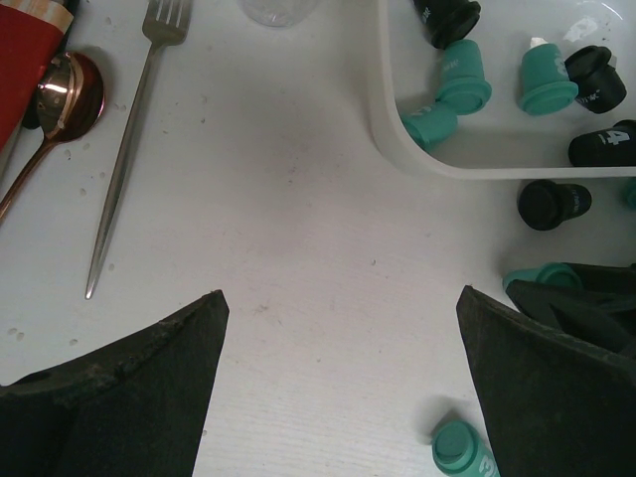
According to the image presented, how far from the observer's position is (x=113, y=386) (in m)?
0.07

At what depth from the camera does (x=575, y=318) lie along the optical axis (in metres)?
0.21

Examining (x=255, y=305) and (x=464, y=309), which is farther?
(x=255, y=305)

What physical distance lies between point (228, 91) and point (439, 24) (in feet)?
0.49

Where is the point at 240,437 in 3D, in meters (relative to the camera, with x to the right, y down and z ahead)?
(-0.052, 0.131, 0.257)

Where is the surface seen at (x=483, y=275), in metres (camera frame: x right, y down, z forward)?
(0.123, 0.027, 0.290)

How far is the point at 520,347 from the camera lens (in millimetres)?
98

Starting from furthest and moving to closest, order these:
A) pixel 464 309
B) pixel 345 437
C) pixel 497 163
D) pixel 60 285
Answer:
pixel 497 163 > pixel 345 437 > pixel 60 285 > pixel 464 309

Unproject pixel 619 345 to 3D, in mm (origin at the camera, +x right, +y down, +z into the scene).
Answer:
(144, 50, 185)

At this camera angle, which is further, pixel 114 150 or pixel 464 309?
pixel 114 150

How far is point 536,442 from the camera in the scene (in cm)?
9.0

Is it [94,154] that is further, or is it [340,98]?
[340,98]

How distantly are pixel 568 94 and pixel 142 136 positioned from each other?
0.29 meters

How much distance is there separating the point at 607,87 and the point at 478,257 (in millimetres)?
154

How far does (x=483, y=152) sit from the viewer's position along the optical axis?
0.29 m

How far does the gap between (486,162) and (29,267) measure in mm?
317

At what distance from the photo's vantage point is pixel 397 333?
10.94 inches

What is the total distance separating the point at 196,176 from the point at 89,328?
0.383ft

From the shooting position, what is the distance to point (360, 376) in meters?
0.27

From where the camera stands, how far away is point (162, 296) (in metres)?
0.25

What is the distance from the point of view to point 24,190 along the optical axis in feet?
0.78

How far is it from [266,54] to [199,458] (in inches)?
10.77

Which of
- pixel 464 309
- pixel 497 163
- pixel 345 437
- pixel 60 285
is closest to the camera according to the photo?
pixel 464 309
